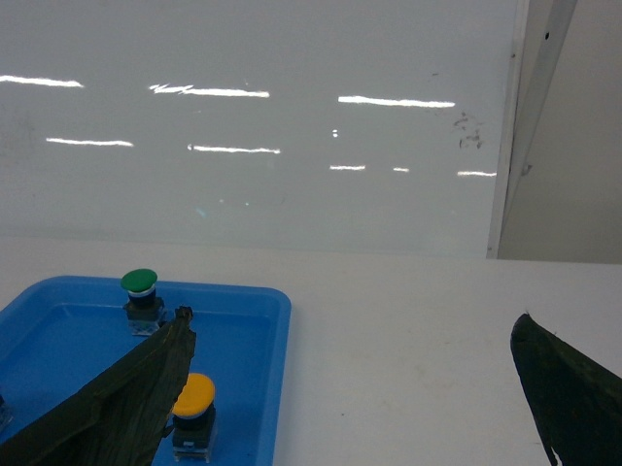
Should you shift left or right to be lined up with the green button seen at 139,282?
Left!
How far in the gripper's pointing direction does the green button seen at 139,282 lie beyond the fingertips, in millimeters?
264 millimeters in the pointing direction.
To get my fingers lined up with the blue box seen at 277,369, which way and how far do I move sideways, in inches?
I'd say 2.0 inches left.
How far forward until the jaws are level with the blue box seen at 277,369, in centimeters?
19.6 centimeters along the approach axis.
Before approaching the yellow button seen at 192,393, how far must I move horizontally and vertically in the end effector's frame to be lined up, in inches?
Move 4.2 inches left and 7.2 inches down.
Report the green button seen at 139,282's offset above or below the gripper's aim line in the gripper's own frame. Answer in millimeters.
It's 177 millimeters down in the gripper's frame.
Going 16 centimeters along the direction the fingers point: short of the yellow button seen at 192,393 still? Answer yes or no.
no
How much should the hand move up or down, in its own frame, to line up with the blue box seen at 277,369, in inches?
Go 9.1 inches down.
